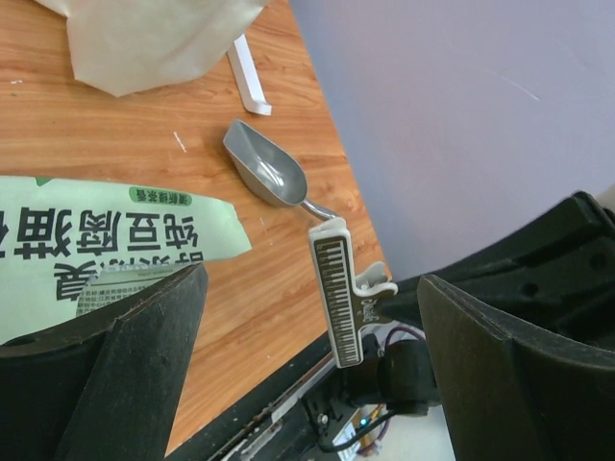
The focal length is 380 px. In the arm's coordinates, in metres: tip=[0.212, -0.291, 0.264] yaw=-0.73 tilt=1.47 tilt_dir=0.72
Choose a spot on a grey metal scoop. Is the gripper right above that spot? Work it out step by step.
Grey metal scoop: at (267, 170)
Going straight down, the gripper lands at: (73, 360)
Gap right in the image ≈ 0.156 m
Gap up in the image ≈ 0.286 m
Image right, in the arm's axes = (cos(yaw), sin(yaw)) = (cos(-0.73), sin(-0.73)) = (0.745, -0.667)
Image up, in the arm's axes = (-sin(yaw), cos(yaw)) = (0.667, 0.745)
Move = gap right × image right + gap up × image up = 0.156 × (0.745, -0.667) + 0.286 × (0.667, 0.745) = (0.307, 0.109) m
Target = tip + move = (0.212, -0.291) + (0.307, 0.109) = (0.519, -0.182) m
Length of the move = √(0.307² + 0.109²) = 0.326 m
Lined up (within 0.02 m)? 0.326 ≥ 0.02, so no
